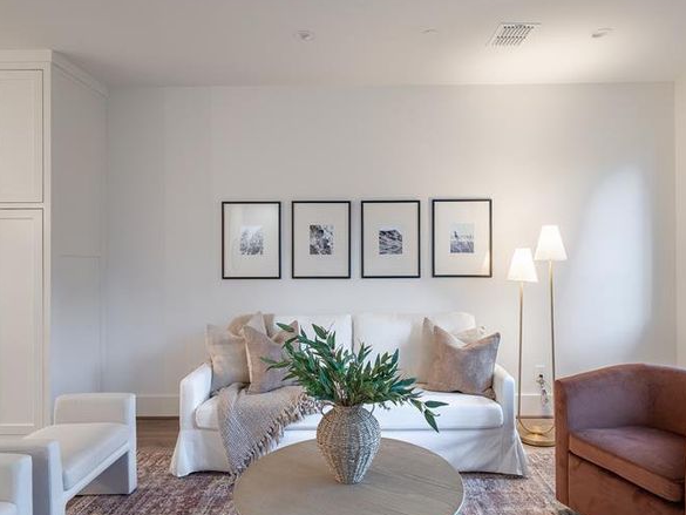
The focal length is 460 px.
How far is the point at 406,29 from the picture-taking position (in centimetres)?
294

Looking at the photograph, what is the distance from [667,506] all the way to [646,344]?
235 centimetres

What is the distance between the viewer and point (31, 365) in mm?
3319

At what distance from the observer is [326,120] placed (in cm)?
395

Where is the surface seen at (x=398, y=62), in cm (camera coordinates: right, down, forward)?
(42, -145, 344)

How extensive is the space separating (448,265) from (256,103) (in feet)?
7.02

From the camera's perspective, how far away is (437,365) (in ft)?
10.3

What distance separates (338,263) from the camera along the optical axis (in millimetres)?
3925

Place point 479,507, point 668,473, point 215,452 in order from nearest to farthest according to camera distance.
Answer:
point 668,473 < point 479,507 < point 215,452

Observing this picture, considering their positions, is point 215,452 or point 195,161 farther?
point 195,161

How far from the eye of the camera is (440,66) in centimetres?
351

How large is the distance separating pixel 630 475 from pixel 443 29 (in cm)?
267

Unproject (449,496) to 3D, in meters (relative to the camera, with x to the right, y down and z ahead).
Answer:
(0.39, 0.87, 1.65)

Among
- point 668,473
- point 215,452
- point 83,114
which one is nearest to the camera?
point 668,473

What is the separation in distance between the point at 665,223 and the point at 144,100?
179 inches

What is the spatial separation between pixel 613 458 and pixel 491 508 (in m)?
0.74

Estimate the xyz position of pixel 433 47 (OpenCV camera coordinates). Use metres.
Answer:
(0.63, -1.45, 3.19)

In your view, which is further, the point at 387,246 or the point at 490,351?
the point at 387,246

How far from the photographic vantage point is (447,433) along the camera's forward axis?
2.82 metres

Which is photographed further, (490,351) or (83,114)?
(83,114)

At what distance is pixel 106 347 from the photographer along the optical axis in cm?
395

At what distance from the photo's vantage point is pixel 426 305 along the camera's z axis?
12.8ft

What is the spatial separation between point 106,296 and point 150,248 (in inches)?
21.6
